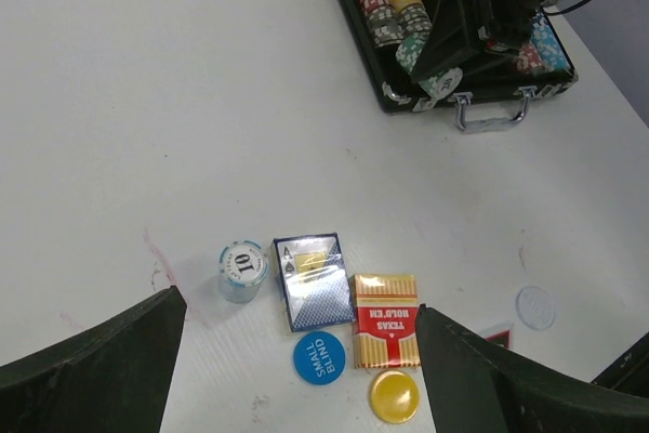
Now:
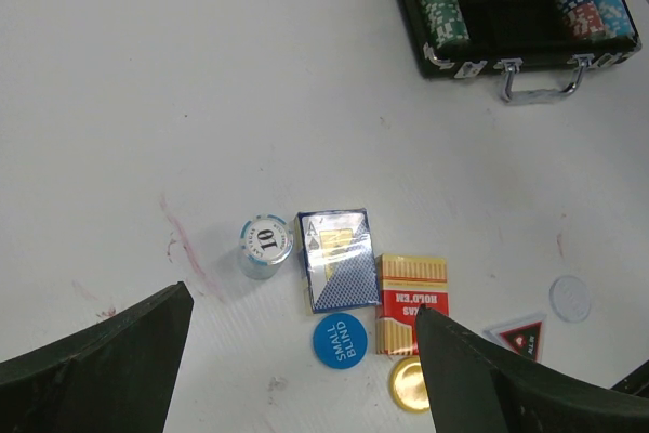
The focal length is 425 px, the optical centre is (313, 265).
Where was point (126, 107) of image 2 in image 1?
[109, 150]
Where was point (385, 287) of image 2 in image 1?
[359, 304]
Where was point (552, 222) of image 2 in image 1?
[512, 237]
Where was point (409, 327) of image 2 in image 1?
[384, 341]
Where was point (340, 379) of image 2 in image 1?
[321, 394]
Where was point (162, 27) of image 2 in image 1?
[142, 77]
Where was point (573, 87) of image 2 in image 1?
[522, 115]
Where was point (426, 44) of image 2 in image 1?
[384, 83]
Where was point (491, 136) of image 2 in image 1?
[450, 162]
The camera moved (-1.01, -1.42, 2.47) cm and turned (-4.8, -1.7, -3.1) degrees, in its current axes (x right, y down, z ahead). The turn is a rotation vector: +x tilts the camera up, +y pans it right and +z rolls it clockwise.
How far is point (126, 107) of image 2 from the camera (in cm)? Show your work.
Match in image 1: (109, 150)
Lens distortion: small
Corrected for the turn = (109, 150) rotated by (4.8, 1.7, 3.1) degrees = (126, 102)
Parallax in y = 102 - 107 = -5 px, too small to triangulate
Estimated depth ~ 38.5 cm
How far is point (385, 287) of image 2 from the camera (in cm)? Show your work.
Match in image 1: (359, 304)
Lens distortion: small
Corrected for the turn = (359, 304) rotated by (4.8, 1.7, 3.1) degrees = (370, 271)
Parallax in y = 271 - 287 = -16 px
Pixels from centre = 271 - 265 = 6 px
Depth = (focal length * move down - pixels from centre * move ahead) / parallax = (425 * (-1.42) - 6 * 2.47) / (-16) = (-603.5 - 14.82) / (-16) = -618.32 / (-16) = 38.6 cm
